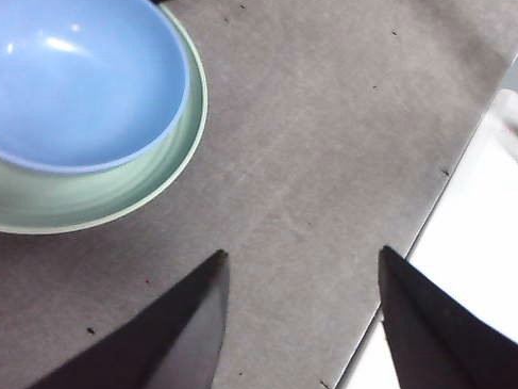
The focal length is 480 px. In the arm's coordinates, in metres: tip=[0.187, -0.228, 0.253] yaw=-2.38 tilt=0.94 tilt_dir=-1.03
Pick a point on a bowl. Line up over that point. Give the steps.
Bowl: pixel (65, 62)
Where the gripper would land: (206, 373)
Error right in the image: about -0.118 m
Error up in the image: about 0.176 m
Image right, in the arm's axes = (cos(yaw), sin(yaw)) = (cos(-2.38), sin(-2.38)) = (-0.724, -0.690)
Image up, in the arm's axes = (-sin(yaw), cos(yaw)) = (0.690, -0.724)
Move = error right * image right + error up * image up = -0.118 * (-0.724, -0.690) + 0.176 * (0.690, -0.724) = (0.207, -0.046) m
New position = tip + move = (0.187, -0.228) + (0.207, -0.046) = (0.394, -0.274) m
Length of the move = sqrt(0.207^2 + (-0.046)^2) = 0.212 m
Lined up before moving (within 0.02 m)? 0.212 >= 0.02, so no
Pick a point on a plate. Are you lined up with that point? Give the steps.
Plate: pixel (97, 199)
Where the gripper would land: (206, 373)
Error right in the image: about -0.081 m
Error up in the image: about 0.089 m
Image right, in the arm's axes = (cos(yaw), sin(yaw)) = (cos(-2.38), sin(-2.38)) = (-0.724, -0.690)
Image up, in the arm's axes = (-sin(yaw), cos(yaw)) = (0.690, -0.724)
Move = error right * image right + error up * image up = -0.081 * (-0.724, -0.690) + 0.089 * (0.690, -0.724) = (0.120, -0.009) m
New position = tip + move = (0.187, -0.228) + (0.120, -0.009) = (0.307, -0.237) m
Length of the move = sqrt(0.120^2 + (-0.009)^2) = 0.120 m
Lined up (within 0.02 m)? 0.120 >= 0.02, so no
